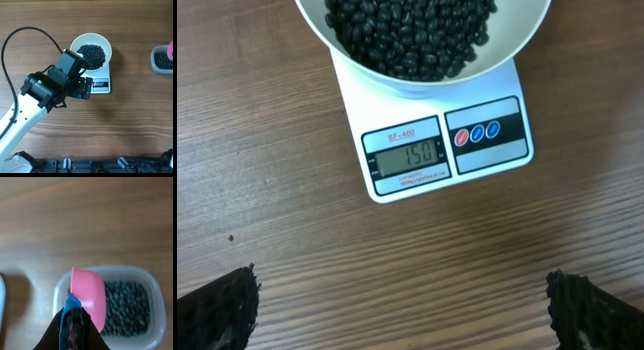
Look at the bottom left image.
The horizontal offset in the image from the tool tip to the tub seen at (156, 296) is 112 millimetres right.
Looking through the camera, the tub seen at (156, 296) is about 207 millimetres away.
